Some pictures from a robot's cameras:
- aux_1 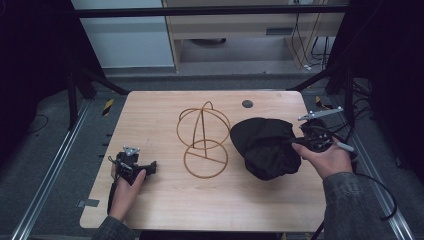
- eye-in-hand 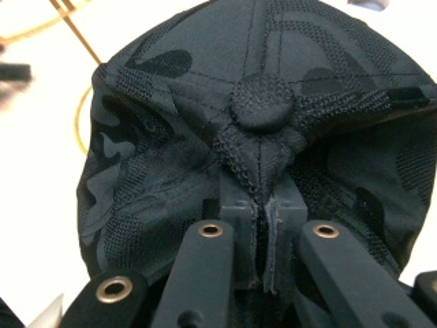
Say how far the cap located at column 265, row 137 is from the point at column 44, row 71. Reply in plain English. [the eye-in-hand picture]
Straight line: 451 mm.
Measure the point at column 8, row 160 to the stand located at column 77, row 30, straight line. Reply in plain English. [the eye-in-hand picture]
About 213 mm.
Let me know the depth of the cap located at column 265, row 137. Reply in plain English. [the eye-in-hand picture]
I'd say 87 mm.
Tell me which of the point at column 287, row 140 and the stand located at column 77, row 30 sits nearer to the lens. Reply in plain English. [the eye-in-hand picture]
The point at column 287, row 140 is nearer the lens.
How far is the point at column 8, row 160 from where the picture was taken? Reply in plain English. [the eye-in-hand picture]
Approximately 378 mm.
